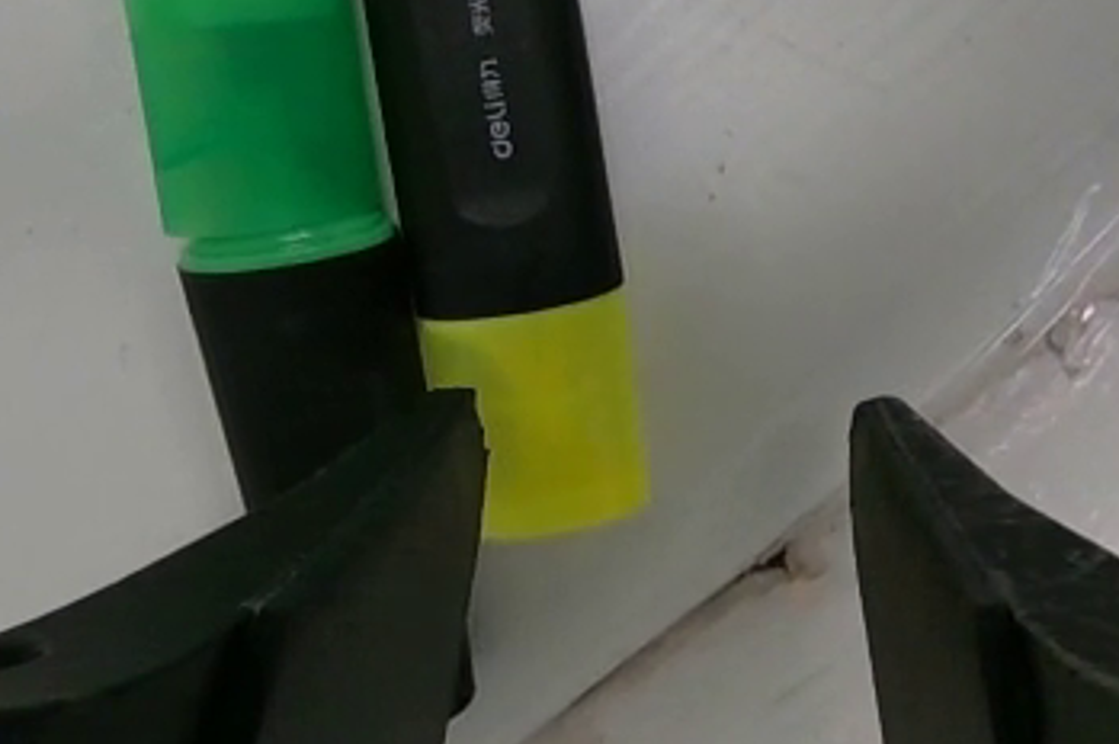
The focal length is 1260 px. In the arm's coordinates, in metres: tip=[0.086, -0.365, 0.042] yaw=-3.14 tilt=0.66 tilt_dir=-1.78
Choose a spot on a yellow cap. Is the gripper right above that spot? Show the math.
Yellow cap: pixel (549, 373)
Where the gripper would land: (641, 362)
Error right in the image ~ -0.013 m
Error up in the image ~ 0.001 m
Image right, in the arm's axes = (cos(yaw), sin(yaw)) = (cos(-3.14), sin(-3.14)) = (-1.000, -0.002)
Image up, in the arm's axes = (-sin(yaw), cos(yaw)) = (0.002, -1.000)
Move = error right * image right + error up * image up = -0.013 * (-1.000, -0.002) + 0.001 * (0.002, -1.000) = (0.013, -0.001) m
Target = tip + move = (0.086, -0.365) + (0.013, -0.001) = (0.099, -0.366) m
Distance to move = sqrt(0.013**2 + (-0.001)**2) = 0.013 m
Lined up (within 0.02 m)? 0.013 < 0.02, so yes
